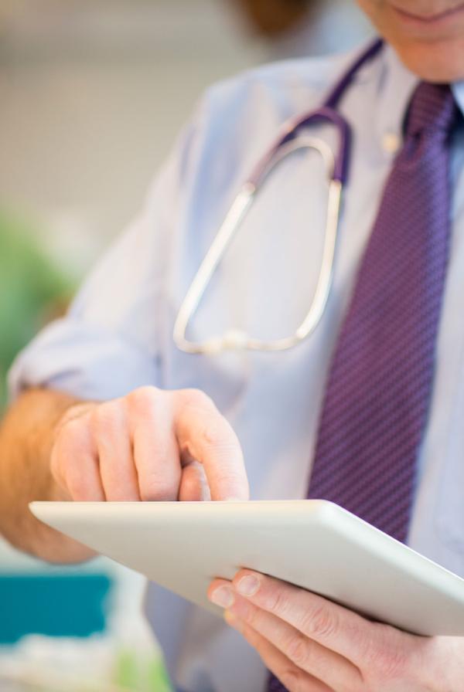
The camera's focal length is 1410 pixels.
the tie knot at column 431, row 109_width:
0.04 meters.
3D distance between the stethoscope at column 243, row 206 and the tie knot at column 431, row 109:
0.16 meters.
